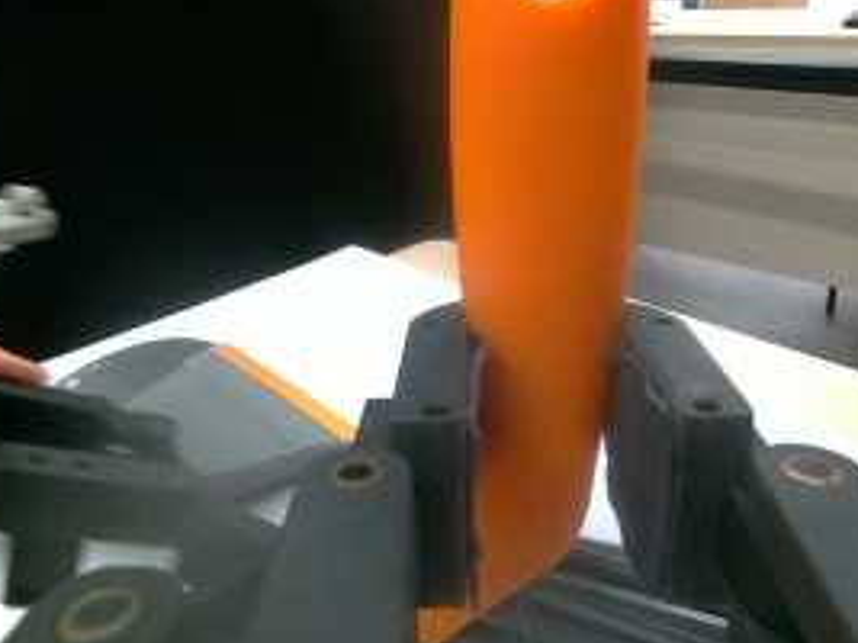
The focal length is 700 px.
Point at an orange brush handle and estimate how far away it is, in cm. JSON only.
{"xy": [547, 53], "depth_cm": 7.7}
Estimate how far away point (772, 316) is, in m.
1.727
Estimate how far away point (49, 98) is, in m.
0.757
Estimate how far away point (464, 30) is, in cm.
8.1
